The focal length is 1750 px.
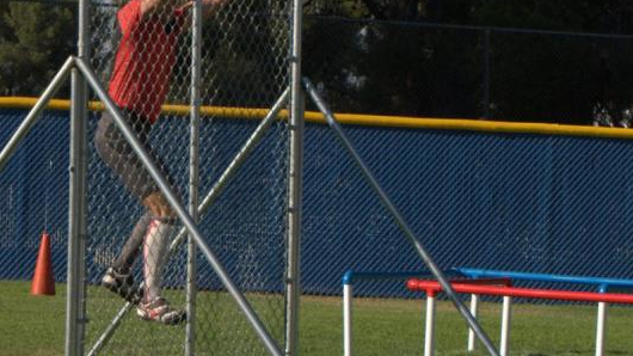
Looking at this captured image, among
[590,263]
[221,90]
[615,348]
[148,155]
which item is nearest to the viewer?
[148,155]

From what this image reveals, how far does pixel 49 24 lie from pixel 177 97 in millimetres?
30712

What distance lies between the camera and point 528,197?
20.1 meters

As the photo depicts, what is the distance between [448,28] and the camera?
22796 mm

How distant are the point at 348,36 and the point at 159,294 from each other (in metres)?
16.2

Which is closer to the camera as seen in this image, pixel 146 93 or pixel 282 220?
pixel 146 93

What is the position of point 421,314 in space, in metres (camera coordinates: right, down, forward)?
(1.05, 1.38, 17.70)

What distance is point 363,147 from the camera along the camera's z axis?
1988 centimetres

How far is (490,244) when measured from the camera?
20.0 m

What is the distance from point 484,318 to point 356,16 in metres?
13.8

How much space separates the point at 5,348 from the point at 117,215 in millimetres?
3223

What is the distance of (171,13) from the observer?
774 cm

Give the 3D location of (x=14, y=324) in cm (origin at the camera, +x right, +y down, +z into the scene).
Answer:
(-244, 119, 1416)

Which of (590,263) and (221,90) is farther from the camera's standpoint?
(590,263)

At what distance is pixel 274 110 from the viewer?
819 cm

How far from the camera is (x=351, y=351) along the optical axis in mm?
13241

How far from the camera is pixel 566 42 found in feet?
83.1

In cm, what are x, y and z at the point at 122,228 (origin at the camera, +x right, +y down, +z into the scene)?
(-112, 29, 1006)

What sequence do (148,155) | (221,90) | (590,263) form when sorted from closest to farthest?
(148,155), (221,90), (590,263)

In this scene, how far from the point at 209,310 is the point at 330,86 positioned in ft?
46.0

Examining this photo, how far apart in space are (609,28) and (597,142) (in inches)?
438

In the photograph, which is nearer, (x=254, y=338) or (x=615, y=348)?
(x=254, y=338)

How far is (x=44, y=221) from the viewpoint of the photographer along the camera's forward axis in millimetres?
19680
